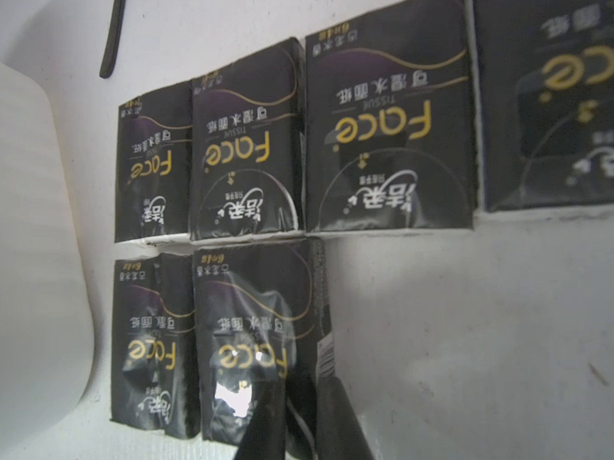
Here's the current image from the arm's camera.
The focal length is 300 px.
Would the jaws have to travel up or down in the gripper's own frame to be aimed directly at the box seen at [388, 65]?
Up.
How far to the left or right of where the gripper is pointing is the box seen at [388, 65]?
Right by 0.026 m.
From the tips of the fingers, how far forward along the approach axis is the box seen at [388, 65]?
0.029 m.
